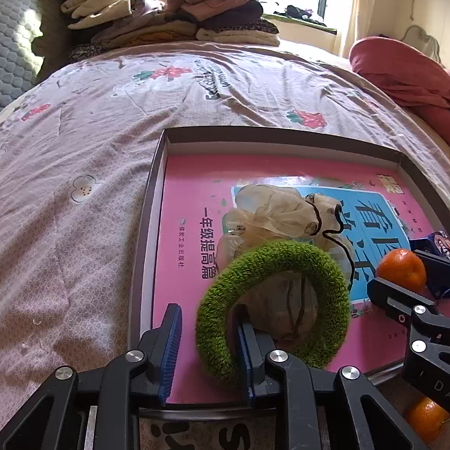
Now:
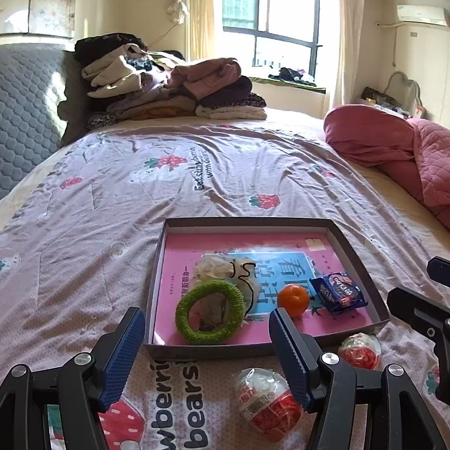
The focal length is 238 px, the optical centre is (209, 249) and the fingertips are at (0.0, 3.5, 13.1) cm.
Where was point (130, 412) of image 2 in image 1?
out of view
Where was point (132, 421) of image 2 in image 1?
out of view
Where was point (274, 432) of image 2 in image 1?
out of view
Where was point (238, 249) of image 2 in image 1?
[290, 179]
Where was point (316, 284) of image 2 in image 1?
[417, 248]
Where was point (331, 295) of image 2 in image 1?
[444, 271]
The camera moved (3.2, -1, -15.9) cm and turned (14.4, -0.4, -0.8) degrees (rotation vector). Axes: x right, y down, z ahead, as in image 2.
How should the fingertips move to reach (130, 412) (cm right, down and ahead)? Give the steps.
Same point in image 1: out of view, so can't triangulate
Estimated depth ≈ 18.2 cm
Right of the camera ≈ -7.7 cm
Down from the camera ≈ 15.9 cm
From the fingertips = (right, down, depth) - fingertips = (-7.7, 15.9, 18.2) - (0.0, 3.5, 13.1) = (-7.7, 12.4, 5.1) cm
If I closed now, would that point be between the fingertips? no
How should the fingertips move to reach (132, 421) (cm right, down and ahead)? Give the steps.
Same point in image 1: out of view, so can't triangulate
Estimated depth ≈ 17.5 cm
Right of the camera ≈ -7.4 cm
Down from the camera ≈ 16.4 cm
From the fingertips = (right, down, depth) - fingertips = (-7.4, 16.4, 17.5) - (0.0, 3.5, 13.1) = (-7.4, 12.9, 4.4) cm
If I closed now, would that point be between the fingertips? no
